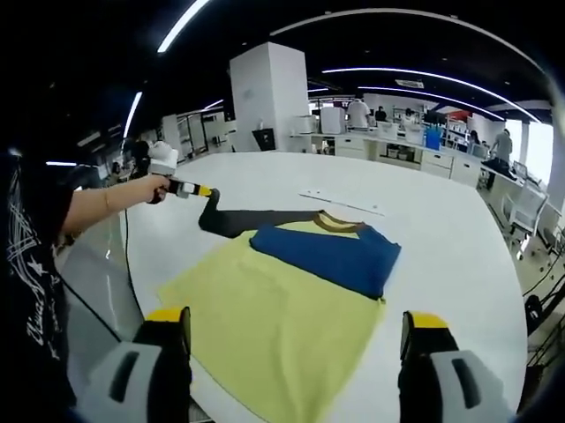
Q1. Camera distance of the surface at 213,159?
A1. 62.0 inches

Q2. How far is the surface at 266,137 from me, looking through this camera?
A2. 104.7 inches

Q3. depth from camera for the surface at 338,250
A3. 14.4 inches

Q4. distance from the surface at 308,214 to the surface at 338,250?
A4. 6.5 inches

